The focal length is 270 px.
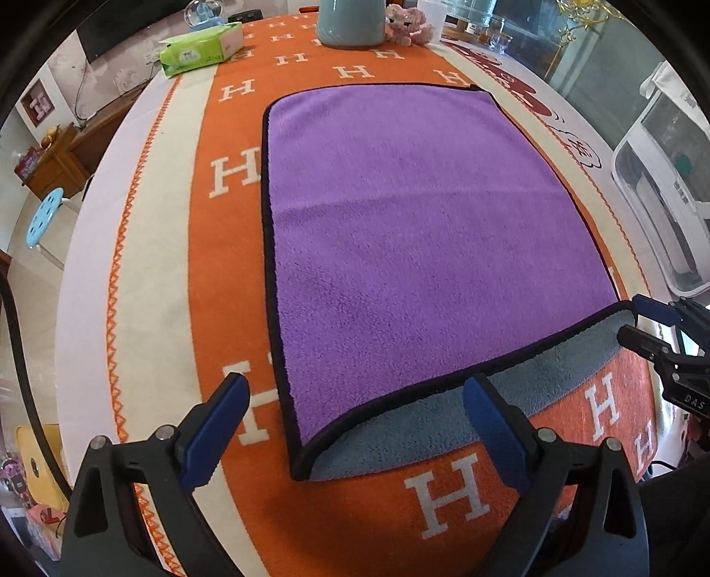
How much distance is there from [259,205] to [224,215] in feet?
0.09

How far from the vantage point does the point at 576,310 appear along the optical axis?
0.16 meters

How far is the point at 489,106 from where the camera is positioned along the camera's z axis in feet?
0.81

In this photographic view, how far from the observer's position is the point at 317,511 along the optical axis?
115 mm

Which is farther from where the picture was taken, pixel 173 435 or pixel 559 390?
pixel 559 390

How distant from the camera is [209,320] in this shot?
14.9 centimetres

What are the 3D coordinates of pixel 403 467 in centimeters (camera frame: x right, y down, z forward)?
(2.7, 9.0, 12.7)

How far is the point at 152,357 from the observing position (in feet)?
0.45

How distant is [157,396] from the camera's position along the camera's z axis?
0.426 ft

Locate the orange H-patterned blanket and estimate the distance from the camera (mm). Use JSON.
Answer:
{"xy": [222, 289], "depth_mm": 156}

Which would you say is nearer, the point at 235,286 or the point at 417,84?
the point at 235,286

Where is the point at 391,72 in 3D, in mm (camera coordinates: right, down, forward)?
(51, -305, 268)

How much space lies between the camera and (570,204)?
199mm

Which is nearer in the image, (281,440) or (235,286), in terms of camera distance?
(281,440)

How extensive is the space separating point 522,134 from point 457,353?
28.2 centimetres

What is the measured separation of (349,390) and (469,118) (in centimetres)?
29.0

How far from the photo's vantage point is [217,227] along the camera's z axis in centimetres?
17.1

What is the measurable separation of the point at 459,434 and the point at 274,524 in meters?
0.12
